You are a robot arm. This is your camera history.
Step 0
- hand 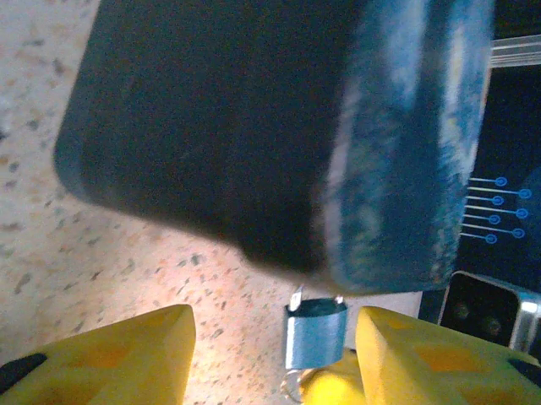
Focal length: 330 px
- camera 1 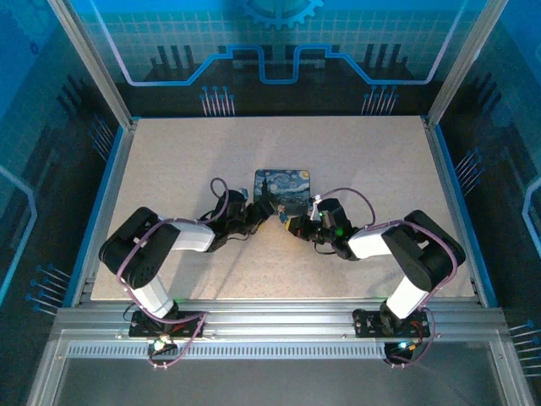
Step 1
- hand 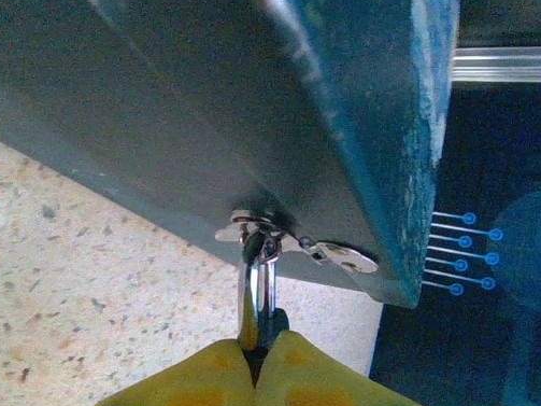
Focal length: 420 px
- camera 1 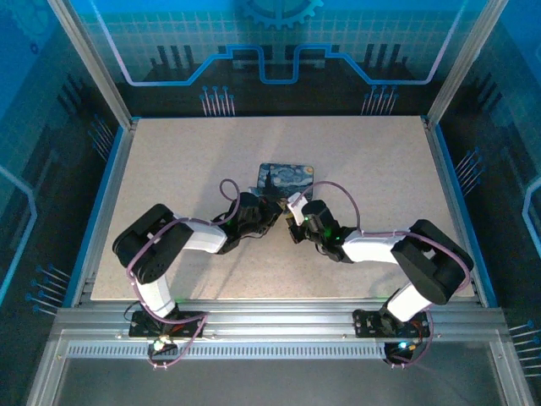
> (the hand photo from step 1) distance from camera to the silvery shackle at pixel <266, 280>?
89 millimeters
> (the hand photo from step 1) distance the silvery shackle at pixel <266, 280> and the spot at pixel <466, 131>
700 millimeters
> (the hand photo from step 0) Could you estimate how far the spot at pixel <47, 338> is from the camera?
84 millimeters
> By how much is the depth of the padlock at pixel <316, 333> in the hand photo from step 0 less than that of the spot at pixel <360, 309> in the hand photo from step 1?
346 millimeters
